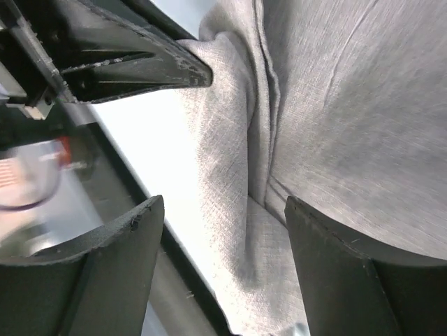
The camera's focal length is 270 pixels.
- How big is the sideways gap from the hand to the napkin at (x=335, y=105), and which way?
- 0.063 m right
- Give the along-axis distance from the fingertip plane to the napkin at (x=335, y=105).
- 0.039 m
